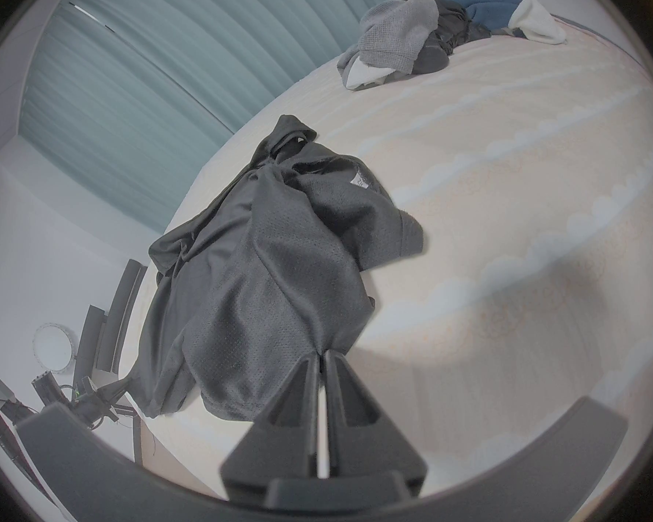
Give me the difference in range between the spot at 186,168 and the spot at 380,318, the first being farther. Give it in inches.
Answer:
Approx. 48.6 inches.
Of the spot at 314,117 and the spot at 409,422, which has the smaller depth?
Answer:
The spot at 409,422.
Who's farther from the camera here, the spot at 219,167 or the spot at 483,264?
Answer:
The spot at 219,167.
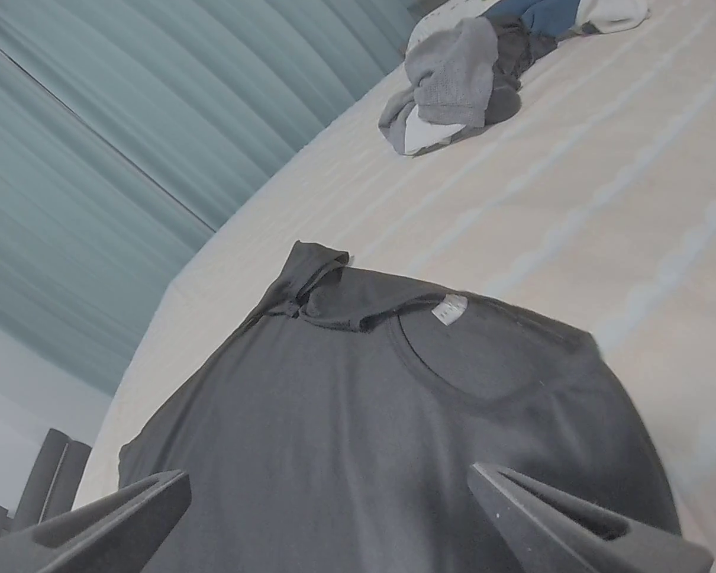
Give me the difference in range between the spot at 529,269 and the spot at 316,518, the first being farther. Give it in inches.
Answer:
Approx. 1.5 inches.
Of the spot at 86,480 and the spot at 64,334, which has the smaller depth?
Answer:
The spot at 86,480.
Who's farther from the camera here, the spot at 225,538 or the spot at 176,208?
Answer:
The spot at 176,208.
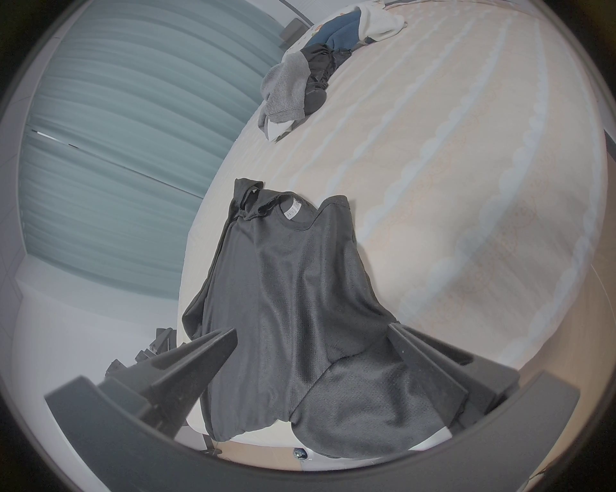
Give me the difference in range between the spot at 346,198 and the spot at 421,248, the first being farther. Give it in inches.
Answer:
Approx. 1.9 inches.
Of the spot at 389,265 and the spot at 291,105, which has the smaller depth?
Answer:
The spot at 389,265.
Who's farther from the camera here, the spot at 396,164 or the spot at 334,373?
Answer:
The spot at 396,164.
